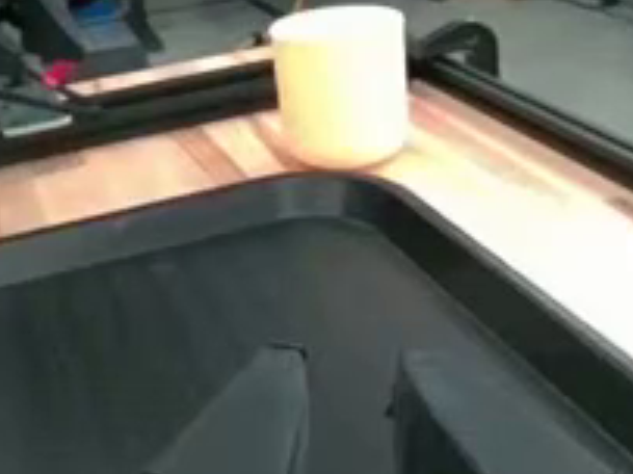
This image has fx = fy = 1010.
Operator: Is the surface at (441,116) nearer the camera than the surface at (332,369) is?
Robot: No
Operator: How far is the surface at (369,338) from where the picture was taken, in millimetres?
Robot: 467 millimetres
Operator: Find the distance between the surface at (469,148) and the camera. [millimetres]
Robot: 677 millimetres
